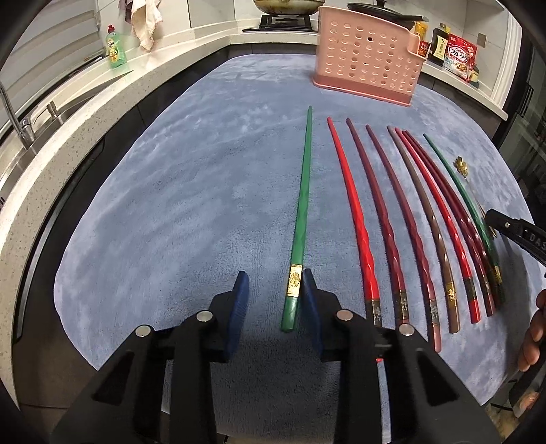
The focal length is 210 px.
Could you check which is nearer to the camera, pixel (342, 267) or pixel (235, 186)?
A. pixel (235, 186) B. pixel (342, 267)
B
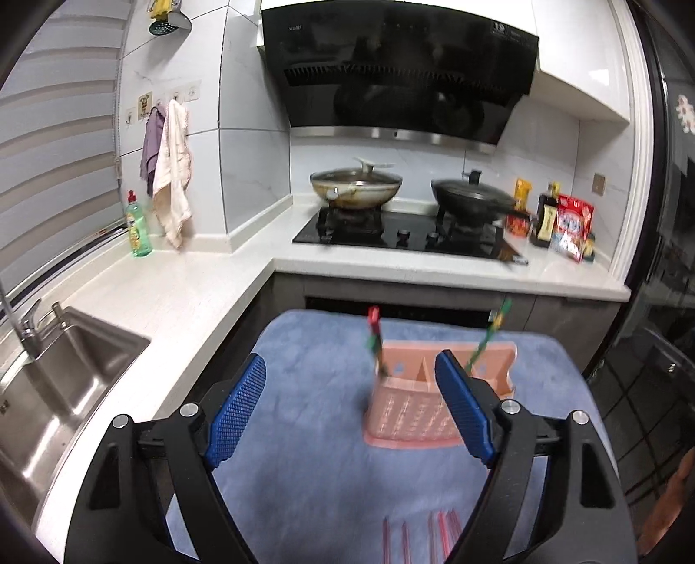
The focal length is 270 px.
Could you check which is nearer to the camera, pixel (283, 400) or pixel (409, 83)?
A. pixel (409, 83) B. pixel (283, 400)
B
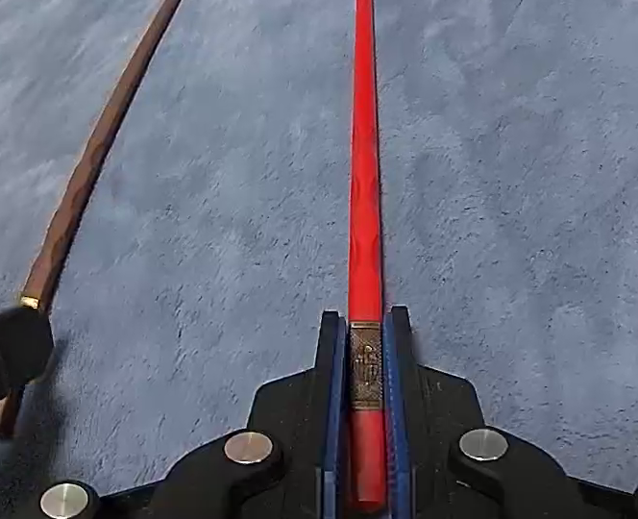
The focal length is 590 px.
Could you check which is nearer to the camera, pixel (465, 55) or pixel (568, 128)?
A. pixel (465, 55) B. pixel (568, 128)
B
